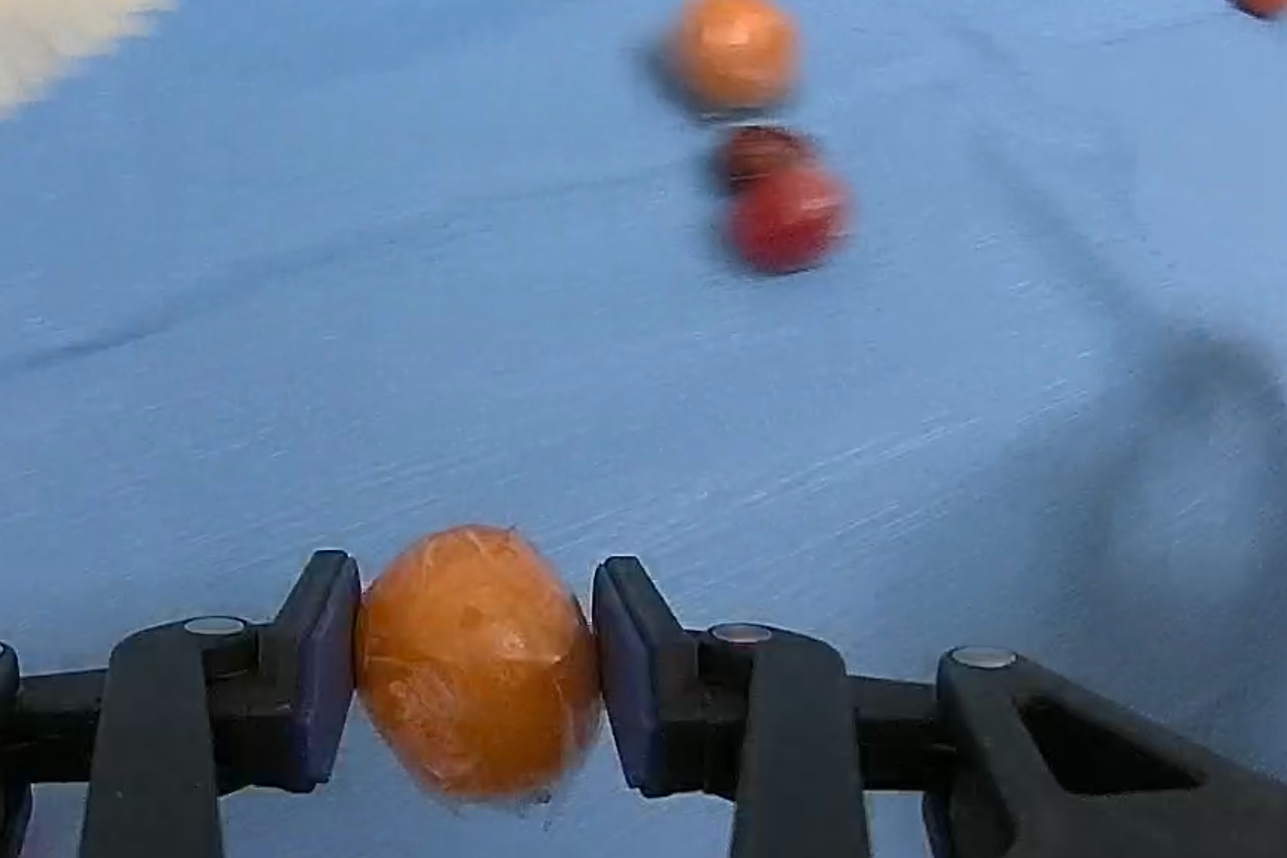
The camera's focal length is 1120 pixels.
the orange fruit width estimate:
3.0 cm
